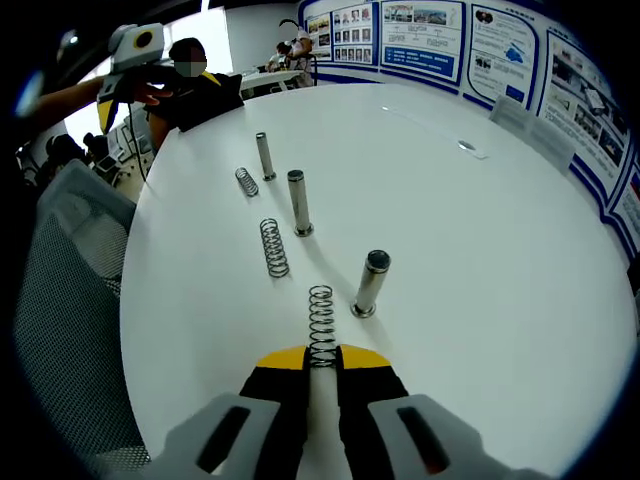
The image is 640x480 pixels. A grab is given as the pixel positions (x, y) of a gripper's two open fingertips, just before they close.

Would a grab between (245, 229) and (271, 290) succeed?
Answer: No

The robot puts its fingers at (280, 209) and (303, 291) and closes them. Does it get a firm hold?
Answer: No

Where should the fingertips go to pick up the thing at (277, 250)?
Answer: [[263, 214], [293, 294]]

